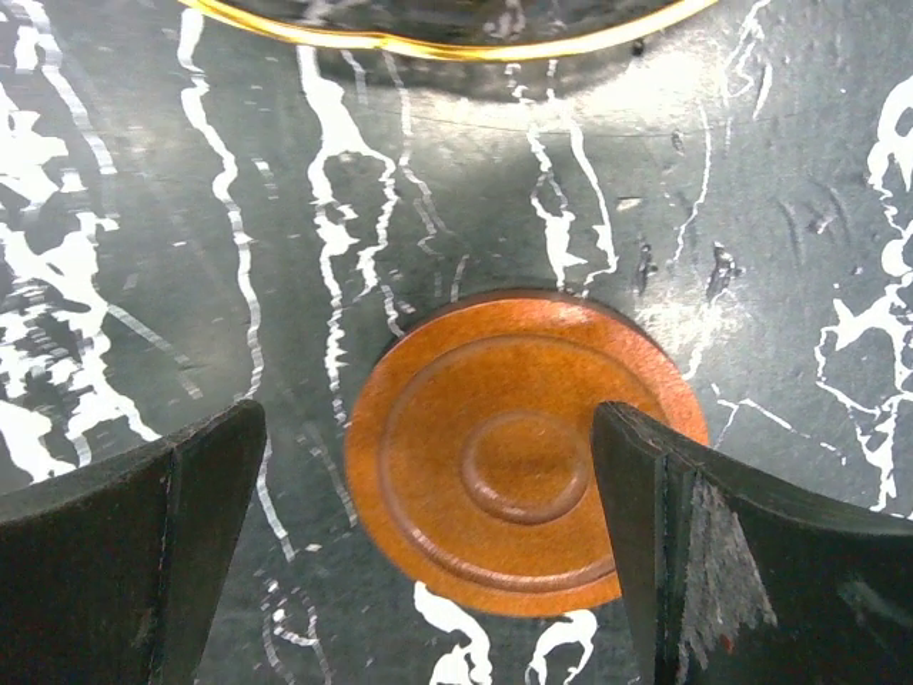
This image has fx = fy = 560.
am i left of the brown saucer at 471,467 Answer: Yes
